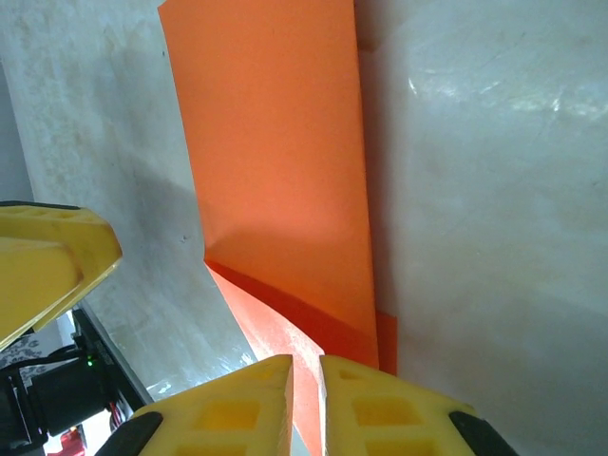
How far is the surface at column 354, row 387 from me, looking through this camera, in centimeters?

7.3

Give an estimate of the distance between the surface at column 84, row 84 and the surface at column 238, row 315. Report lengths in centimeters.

19.5

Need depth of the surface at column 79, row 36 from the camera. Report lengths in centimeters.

22.5

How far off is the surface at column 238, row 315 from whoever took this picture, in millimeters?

154

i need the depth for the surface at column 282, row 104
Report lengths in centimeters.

11.0

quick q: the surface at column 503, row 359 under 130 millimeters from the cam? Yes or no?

yes

